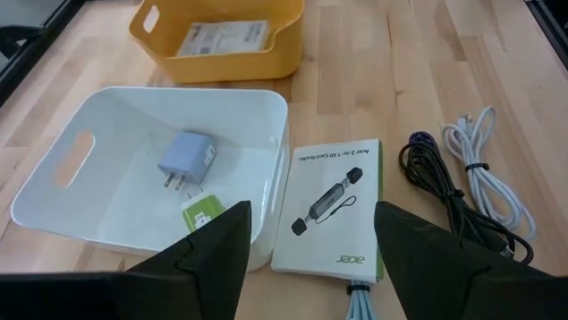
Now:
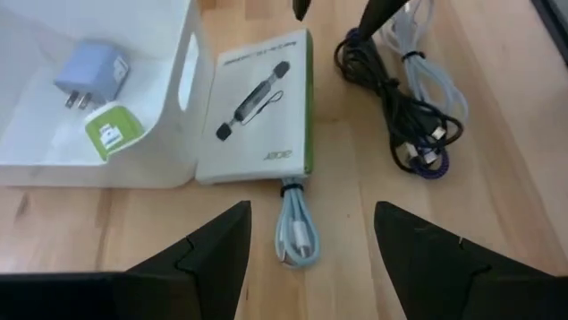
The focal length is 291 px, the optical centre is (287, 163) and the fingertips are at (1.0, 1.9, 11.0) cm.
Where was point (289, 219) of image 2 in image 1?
[357, 319]
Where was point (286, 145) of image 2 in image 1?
[359, 251]
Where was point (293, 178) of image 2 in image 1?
[362, 282]
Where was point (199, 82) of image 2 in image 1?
[282, 177]
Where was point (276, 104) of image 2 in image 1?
[349, 208]
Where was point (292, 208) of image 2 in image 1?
[359, 309]
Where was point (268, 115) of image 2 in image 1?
[342, 218]
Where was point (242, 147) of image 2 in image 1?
[316, 245]
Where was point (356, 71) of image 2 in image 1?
[420, 176]
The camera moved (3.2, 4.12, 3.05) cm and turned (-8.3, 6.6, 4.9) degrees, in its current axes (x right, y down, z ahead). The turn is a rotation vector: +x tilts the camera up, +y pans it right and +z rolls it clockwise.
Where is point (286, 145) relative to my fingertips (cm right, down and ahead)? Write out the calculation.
Same point in image 1: (359, 251)
Lens distortion: small
Without the rotation = (359, 251) rotated by (8.3, -6.6, -4.9) degrees = (328, 201)
Disparity in y = 201 - 145 = 56 px
Pixels from centre = 201 - 163 = 38 px
Depth = (focal length * move down - pixels from centre * move ahead) / disparity = (291 * 4.12 - 38 * 3.05) / 56 = (1198.92 - 115.9) / 56 = 1083.02 / 56 = 19.3 cm
Right of the camera = (x - centre x) * depth / focal length = (286 - 287) * 19.3 / 291 = -0.1 cm
Down from the camera = (y - centre y) * depth / focal length = (145 - 163) * 19.3 / 291 = -1.2 cm
Offset = (right, down, depth) - fingertips = (-0.1, -1.2, 19.3) - (1.0, 1.9, 11.0) = (-1.1, -3.1, 8.3) cm
Between the fingers? no
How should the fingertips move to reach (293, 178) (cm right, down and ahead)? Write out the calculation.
Same point in image 1: (362, 282)
Lens distortion: small
Without the rotation = (362, 282) rotated by (8.3, -6.6, -4.9) degrees = (332, 228)
Disparity in y = 228 - 178 = 50 px
Pixels from centre = 228 - 163 = 65 px
Depth = (focal length * move down - pixels from centre * move ahead) / disparity = (291 * 4.12 - 65 * 3.05) / 50 = (1198.92 - 198.25) / 50 = 1000.67 / 50 = 20.0 cm
Right of the camera = (x - centre x) * depth / focal length = (293 - 287) * 20.0 / 291 = 0.4 cm
Down from the camera = (y - centre y) * depth / focal length = (178 - 163) * 20.0 / 291 = 1.0 cm
Offset = (right, down, depth) - fingertips = (0.4, 1.0, 20.0) - (1.0, 1.9, 11.0) = (-0.6, -0.9, 9.0) cm
Between the fingers? no
